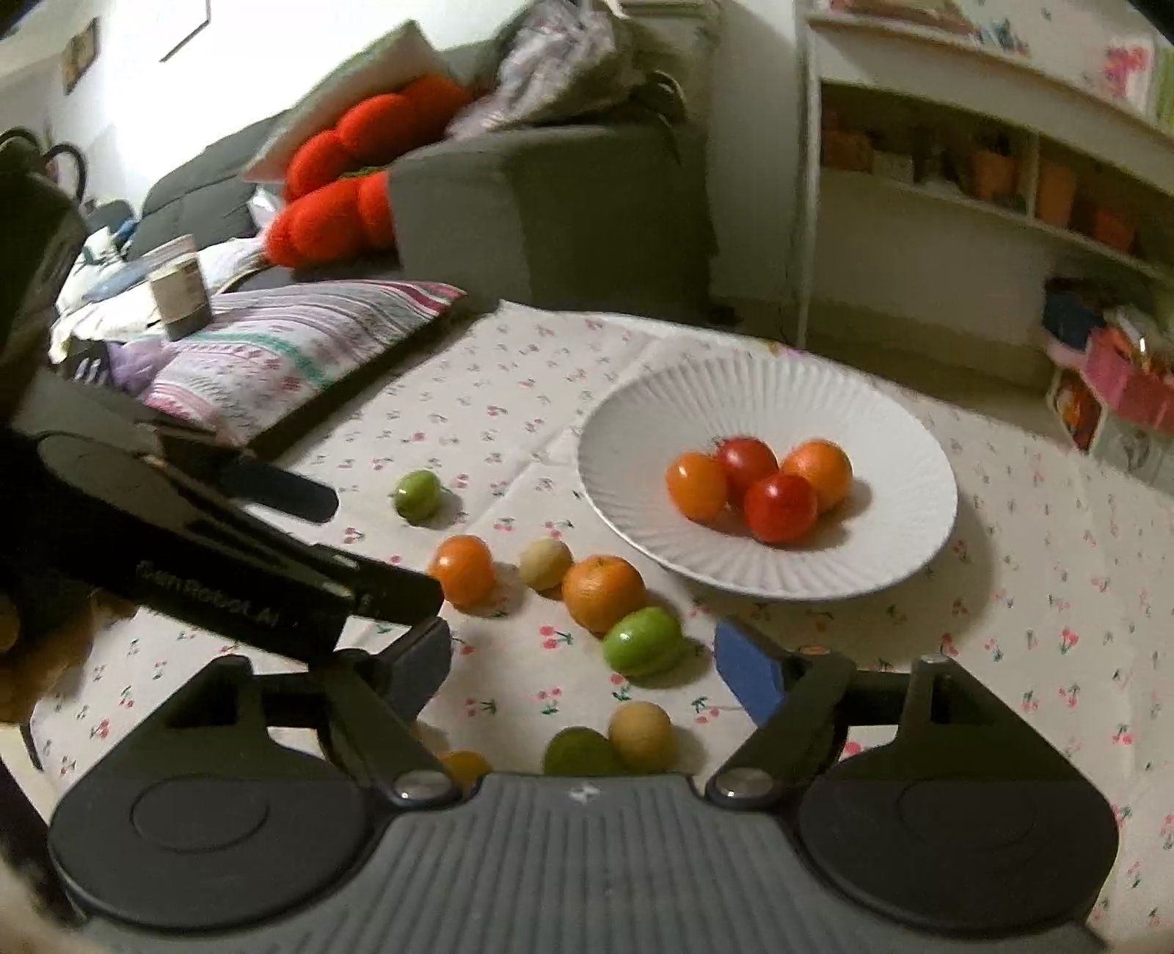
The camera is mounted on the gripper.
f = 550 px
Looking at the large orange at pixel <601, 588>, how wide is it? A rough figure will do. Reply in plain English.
Just about 0.04m.
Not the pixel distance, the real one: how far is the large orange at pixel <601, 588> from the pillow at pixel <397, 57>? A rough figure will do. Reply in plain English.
The distance is about 0.86m.
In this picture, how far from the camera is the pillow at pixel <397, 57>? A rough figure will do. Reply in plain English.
Roughly 0.60m.
